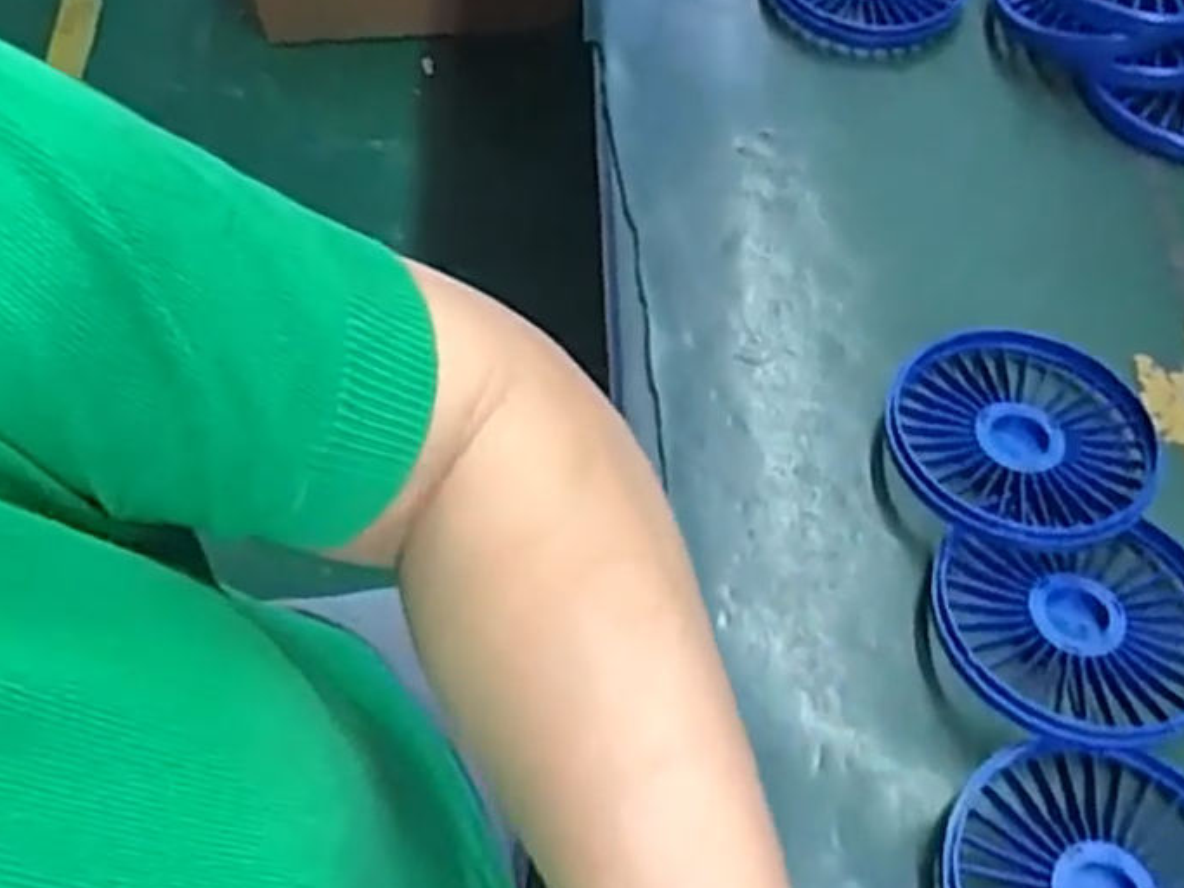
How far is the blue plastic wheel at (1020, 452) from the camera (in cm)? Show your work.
Opposite edges: (881, 437), (1158, 439)
True span ≈ 9.2 cm
Apparent span = √((1158 - 881)² + (439 - 437)²) = 277 px
Focal length ≈ 1100 px
Distance = focal length × true span / apparent span = 1100 × 9.2 / 277 = 36.5 cm
